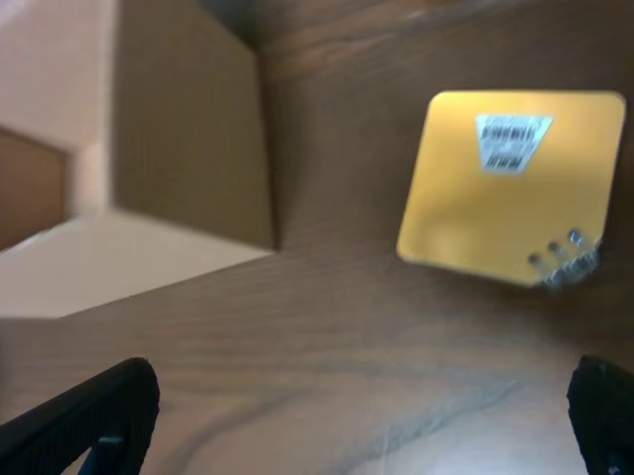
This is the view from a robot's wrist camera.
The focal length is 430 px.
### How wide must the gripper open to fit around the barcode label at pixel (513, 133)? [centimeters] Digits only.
2.3

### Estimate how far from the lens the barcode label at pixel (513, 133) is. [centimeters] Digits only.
17.7

